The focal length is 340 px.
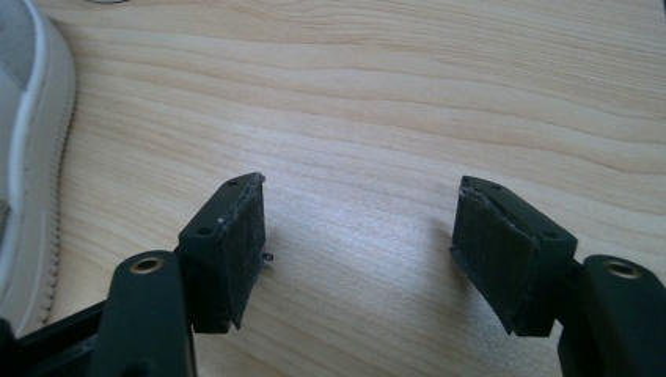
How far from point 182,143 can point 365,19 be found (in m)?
0.101

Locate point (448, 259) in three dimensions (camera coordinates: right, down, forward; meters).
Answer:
(0.036, 0.022, 0.106)

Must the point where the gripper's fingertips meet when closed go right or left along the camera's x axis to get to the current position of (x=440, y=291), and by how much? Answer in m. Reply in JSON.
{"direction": "right", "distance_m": 0.023}

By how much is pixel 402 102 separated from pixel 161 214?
3.84 inches

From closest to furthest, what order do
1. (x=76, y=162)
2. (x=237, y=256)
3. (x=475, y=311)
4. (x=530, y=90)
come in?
1. (x=237, y=256)
2. (x=475, y=311)
3. (x=76, y=162)
4. (x=530, y=90)

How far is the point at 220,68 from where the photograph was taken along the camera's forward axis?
0.469 ft

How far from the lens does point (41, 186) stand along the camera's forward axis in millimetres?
105

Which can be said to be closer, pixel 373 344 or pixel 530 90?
pixel 373 344

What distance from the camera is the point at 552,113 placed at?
0.441 feet

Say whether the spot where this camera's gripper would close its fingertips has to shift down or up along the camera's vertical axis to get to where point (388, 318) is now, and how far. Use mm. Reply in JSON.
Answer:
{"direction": "down", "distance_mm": 28}

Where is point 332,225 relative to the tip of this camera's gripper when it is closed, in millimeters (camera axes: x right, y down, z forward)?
(-9, 3, -2)

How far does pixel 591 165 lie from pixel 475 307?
72 millimetres

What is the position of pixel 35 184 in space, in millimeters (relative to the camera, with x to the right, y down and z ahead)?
(-89, -1, 102)

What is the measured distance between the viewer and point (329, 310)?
0.098m

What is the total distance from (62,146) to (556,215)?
0.173 meters

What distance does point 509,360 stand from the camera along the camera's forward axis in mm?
92

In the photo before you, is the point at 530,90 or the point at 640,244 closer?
the point at 640,244

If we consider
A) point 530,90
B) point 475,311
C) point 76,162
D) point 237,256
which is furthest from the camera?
point 530,90

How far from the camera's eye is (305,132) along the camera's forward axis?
0.419ft

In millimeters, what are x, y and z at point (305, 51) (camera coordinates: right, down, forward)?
(-11, -61, 149)

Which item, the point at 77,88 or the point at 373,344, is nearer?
the point at 373,344

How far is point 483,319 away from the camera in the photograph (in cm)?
9.7

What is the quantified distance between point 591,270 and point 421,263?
0.049m

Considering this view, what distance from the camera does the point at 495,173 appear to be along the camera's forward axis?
121 mm

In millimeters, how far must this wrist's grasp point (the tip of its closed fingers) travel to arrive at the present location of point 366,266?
17

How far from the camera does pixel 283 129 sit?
12.8cm

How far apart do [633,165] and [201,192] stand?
15.5 cm
